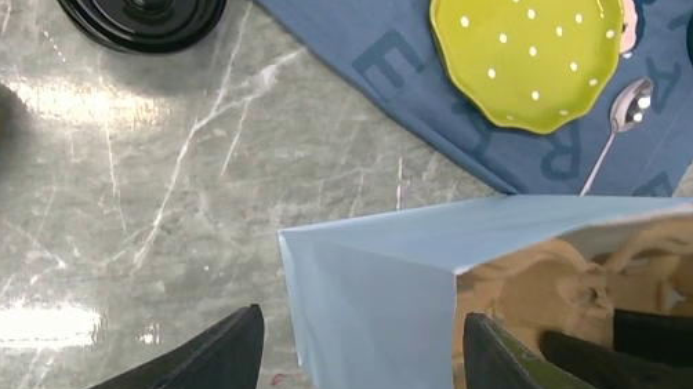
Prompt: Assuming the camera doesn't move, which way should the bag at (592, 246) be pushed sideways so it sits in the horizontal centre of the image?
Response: left

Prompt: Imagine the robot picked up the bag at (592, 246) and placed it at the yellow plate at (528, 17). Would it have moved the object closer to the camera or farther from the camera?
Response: farther

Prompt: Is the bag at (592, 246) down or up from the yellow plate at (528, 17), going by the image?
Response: down

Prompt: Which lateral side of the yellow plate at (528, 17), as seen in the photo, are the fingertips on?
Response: left

